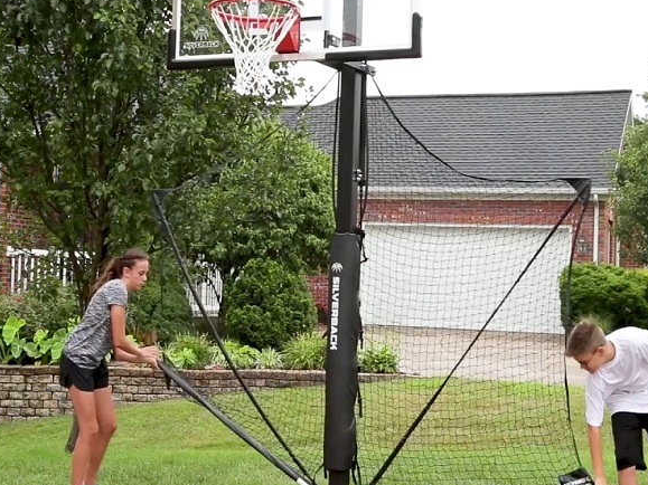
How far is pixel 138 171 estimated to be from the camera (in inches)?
361

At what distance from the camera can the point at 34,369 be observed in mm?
13370

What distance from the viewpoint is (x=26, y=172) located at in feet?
31.4

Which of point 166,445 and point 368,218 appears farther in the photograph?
point 368,218

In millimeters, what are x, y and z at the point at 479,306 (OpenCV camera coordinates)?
(2401, 993, 17273)

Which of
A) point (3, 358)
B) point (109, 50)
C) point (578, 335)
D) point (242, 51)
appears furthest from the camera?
point (3, 358)

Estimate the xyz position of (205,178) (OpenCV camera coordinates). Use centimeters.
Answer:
(-84, -45, 788)

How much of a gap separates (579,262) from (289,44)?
17.1 m

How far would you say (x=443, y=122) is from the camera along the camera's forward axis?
2808cm

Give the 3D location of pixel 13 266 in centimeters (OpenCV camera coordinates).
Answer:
(-531, 41, 1907)

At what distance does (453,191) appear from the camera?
17742mm

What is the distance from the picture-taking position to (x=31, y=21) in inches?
364

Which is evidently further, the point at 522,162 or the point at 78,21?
the point at 522,162

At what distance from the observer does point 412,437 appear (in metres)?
10.9

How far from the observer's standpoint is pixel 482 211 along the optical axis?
20.2 m

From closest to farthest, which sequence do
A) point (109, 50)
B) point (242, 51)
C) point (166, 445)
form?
point (242, 51), point (109, 50), point (166, 445)

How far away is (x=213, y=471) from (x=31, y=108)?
3.45m

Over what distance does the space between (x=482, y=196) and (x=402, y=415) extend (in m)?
7.07

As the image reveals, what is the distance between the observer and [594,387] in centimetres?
625

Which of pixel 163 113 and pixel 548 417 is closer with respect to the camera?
pixel 163 113

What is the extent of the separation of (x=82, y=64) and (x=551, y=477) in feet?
16.7

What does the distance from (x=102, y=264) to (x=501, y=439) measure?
13.5 feet

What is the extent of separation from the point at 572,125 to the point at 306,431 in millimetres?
17436
